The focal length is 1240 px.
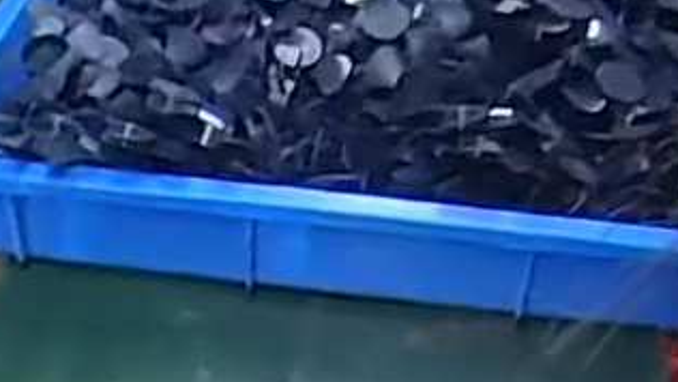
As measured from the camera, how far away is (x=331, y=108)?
76.2cm

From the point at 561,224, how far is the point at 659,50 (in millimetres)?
161

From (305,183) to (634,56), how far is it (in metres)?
0.22

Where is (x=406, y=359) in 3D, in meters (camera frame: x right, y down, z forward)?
(0.040, 0.099, 0.726)

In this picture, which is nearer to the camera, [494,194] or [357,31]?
[494,194]

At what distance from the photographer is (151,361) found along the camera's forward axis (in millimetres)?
686

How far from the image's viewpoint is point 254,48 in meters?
0.76

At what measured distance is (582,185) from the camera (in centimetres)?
69.3

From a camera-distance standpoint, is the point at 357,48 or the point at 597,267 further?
the point at 357,48

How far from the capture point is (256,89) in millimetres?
747

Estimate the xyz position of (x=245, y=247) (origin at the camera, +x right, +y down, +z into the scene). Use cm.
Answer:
(-5.3, 3.3, 70.5)

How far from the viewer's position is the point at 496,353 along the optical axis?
2.367 feet

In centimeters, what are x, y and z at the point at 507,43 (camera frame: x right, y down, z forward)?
(10.4, -9.0, 77.2)

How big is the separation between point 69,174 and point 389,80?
213 mm

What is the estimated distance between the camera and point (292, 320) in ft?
2.38

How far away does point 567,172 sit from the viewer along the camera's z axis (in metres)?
0.69

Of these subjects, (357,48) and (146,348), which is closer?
(146,348)

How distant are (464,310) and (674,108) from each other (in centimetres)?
17.1

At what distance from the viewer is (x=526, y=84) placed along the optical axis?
0.72m

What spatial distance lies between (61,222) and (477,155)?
241mm

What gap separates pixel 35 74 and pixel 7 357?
0.18m
